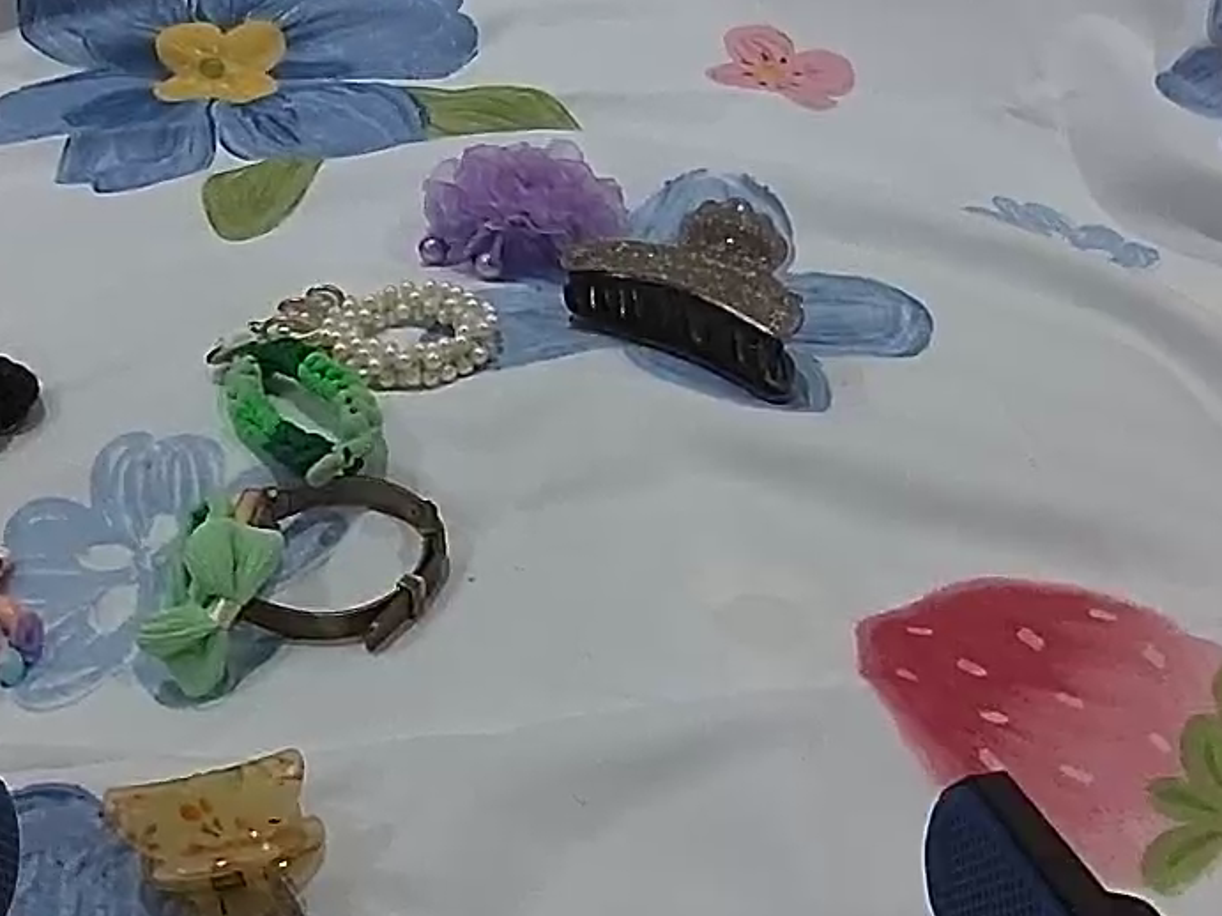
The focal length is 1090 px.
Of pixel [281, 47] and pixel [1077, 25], pixel [1077, 25] is higher.
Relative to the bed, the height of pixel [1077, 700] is 0.0 centimeters.
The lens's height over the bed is 20.1 centimeters.
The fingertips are 9.1 centimeters off the bed.
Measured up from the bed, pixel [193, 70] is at 2.3 centimeters.
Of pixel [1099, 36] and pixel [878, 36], pixel [1099, 36] is higher.
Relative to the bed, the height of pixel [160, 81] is 2.0 centimeters.
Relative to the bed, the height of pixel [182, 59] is 2.8 centimeters.
